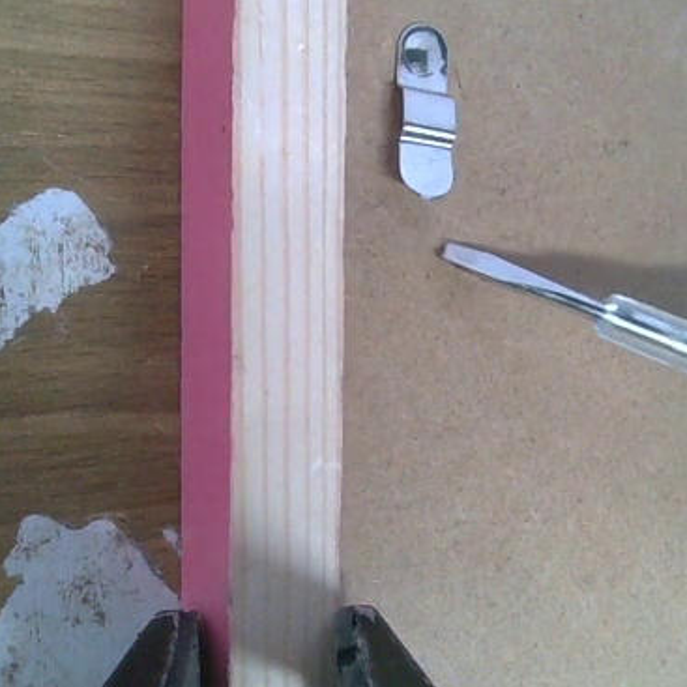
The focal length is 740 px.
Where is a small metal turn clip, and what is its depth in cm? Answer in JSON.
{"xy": [427, 107], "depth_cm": 10.1}
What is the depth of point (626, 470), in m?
0.117
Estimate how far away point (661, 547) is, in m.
0.121
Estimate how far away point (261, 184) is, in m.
0.081
